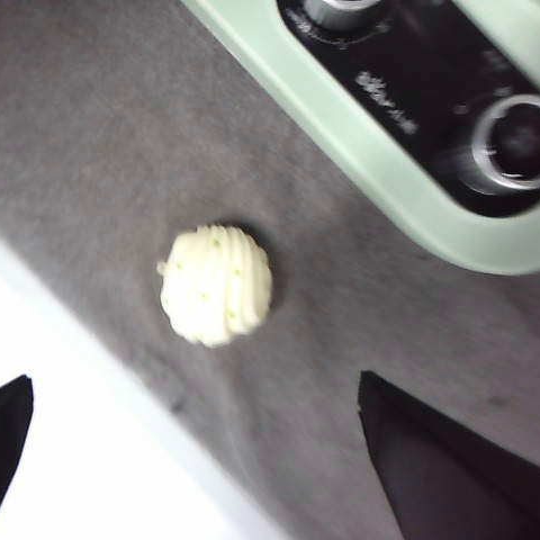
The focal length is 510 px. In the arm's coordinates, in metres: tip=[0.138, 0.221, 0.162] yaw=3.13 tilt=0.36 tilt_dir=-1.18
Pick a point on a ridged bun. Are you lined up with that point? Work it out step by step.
Ridged bun: at (215, 284)
Where the gripper would land: (231, 322)
Error right in the picture ≈ -0.008 m
Error up in the picture ≈ 0.018 m
Picture right, in the arm's axes = (cos(yaw), sin(yaw)) = (cos(3.13), sin(3.13)) = (-1.000, 0.012)
Picture up, in the arm's axes = (-sin(yaw), cos(yaw)) = (-0.012, -1.000)
Move = error right × picture right + error up × picture up = -0.008 × (-1.000, 0.012) + 0.018 × (-0.012, -1.000) = (0.008, -0.018) m
Target = tip + move = (0.138, 0.221) + (0.008, -0.018) = (0.146, 0.203) m
Length of the move = √(0.008² + (-0.018)²) = 0.01970 m
Lined up (within 0.02 m)? 0.01970 < 0.02, so yes
